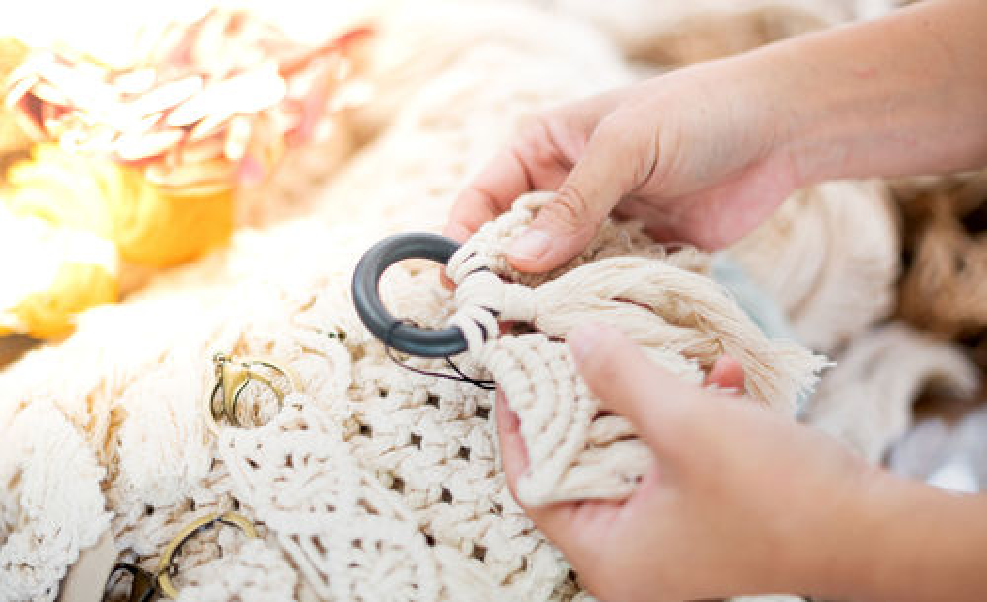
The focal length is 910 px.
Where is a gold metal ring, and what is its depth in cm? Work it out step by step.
Pixel: (192, 533)
Opposite edges: (156, 577), (239, 514)
Size in pixels = √((239 − 156)² + (577 − 514)²) = 104 px
True size ≈ 3.5 cm
Distance = focal length × true size ÷ size in pixels = 910 × 3.5 ÷ 104 = 30.6 cm
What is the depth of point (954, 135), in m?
0.421
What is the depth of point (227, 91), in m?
0.384
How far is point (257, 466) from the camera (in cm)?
31.5
